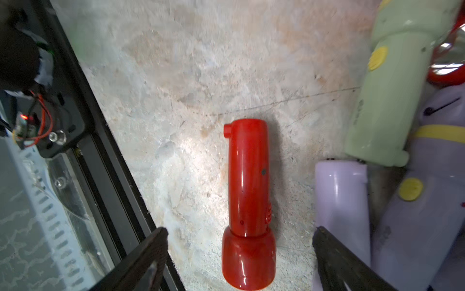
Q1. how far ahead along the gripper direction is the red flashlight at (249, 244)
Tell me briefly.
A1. About 1.7 cm, forward only.

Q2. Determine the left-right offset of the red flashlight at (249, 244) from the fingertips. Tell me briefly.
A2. 0.9 cm right, roughly.

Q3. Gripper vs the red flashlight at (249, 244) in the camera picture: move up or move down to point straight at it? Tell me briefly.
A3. Nudge it down.

